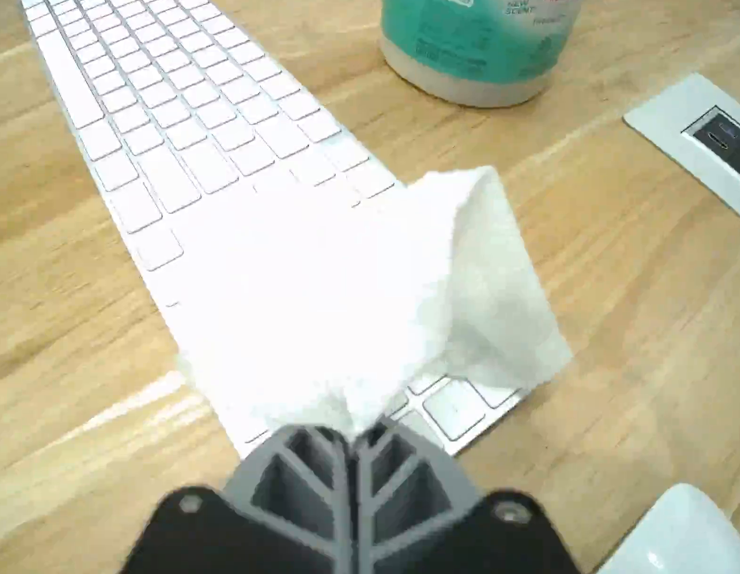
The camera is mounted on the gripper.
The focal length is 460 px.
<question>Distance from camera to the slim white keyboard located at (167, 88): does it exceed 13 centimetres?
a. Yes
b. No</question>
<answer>a</answer>
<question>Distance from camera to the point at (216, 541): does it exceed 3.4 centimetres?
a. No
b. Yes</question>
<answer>b</answer>
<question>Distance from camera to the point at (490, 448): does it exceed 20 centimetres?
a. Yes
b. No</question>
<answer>b</answer>
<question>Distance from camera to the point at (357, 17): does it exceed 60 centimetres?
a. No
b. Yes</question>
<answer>a</answer>
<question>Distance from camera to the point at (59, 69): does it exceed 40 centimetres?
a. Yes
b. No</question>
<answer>b</answer>
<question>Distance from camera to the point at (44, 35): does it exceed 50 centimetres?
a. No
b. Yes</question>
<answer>a</answer>
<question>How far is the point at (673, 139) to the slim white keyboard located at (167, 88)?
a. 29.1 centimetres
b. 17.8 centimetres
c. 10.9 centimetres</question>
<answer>a</answer>
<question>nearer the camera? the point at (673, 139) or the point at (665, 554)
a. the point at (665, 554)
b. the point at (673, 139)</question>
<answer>a</answer>
